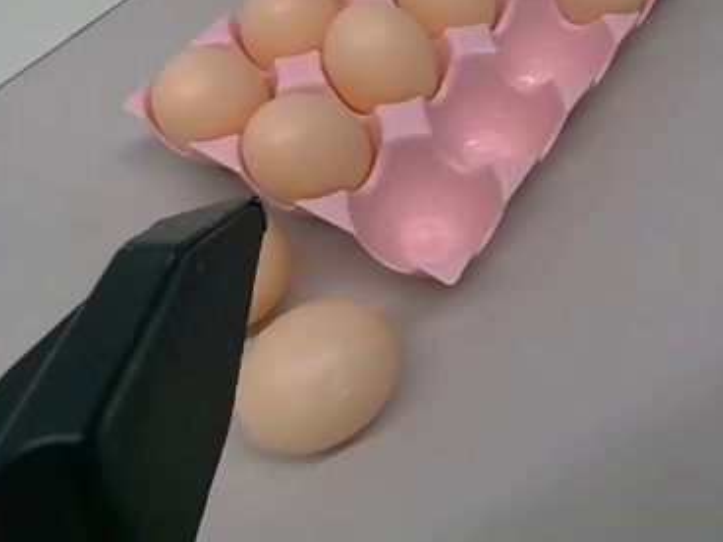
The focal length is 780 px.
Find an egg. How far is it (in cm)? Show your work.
Position in the image: (319, 376)
Endpoints: (246, 435), (384, 318)
Span in the image = √((384 - 246)² + (435 - 318)²) = 181 px
Physical span ≈ 4.9 cm
Depth = focal length · physical span / span in the image = 780 · 4.9 / 181 = 21.1 cm
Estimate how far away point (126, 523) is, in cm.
6.3
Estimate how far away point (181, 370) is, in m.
0.073
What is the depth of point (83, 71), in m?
0.319
